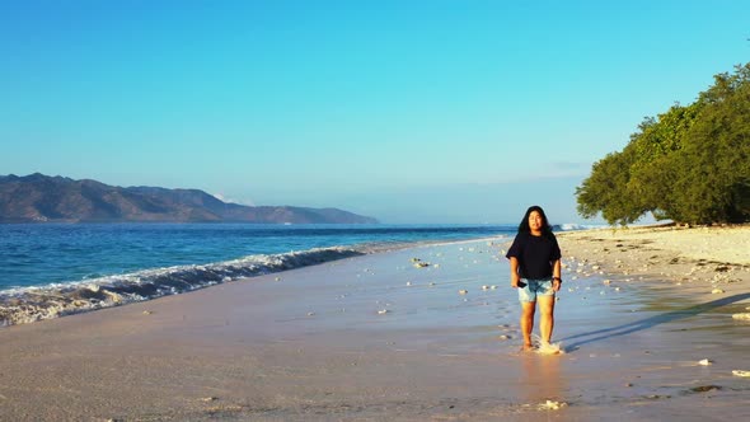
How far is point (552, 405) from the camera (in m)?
5.36
